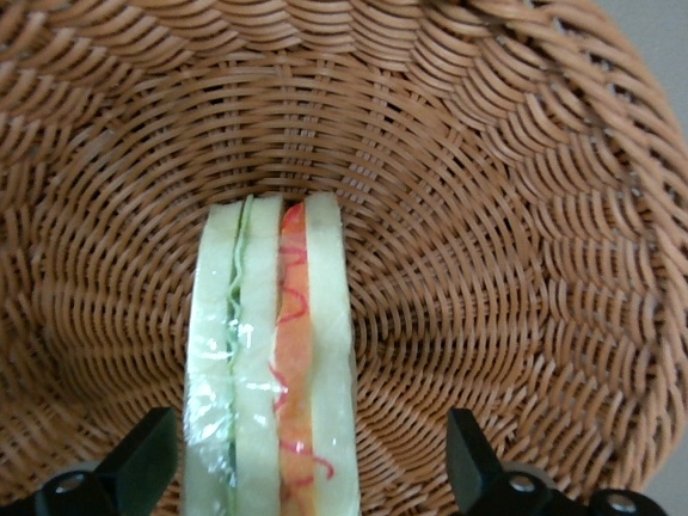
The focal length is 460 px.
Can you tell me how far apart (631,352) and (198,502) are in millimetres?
155

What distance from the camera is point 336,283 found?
0.145 metres

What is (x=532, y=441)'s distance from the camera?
0.204m

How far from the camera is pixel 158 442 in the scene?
135mm

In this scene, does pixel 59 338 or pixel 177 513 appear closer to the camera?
pixel 59 338

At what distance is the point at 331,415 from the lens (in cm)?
13.5

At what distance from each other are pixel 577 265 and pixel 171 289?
6.50 inches

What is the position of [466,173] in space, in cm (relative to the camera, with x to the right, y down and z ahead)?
(4.8, -3.3, 18.0)

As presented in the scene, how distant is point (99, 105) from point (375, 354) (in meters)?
0.149

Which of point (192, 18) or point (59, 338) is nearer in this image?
point (192, 18)

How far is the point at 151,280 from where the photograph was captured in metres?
0.197

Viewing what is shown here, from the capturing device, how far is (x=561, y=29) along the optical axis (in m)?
0.119

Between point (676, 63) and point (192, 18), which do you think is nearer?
point (192, 18)

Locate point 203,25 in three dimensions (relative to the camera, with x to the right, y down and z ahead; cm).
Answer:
(-4.4, -7.4, 14.8)

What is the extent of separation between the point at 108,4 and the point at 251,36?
0.043 meters

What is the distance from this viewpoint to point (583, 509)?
0.100 metres

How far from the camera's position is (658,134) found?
12.7cm

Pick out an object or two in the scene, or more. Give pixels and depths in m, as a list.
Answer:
- sandwich (271,370): 0.136 m
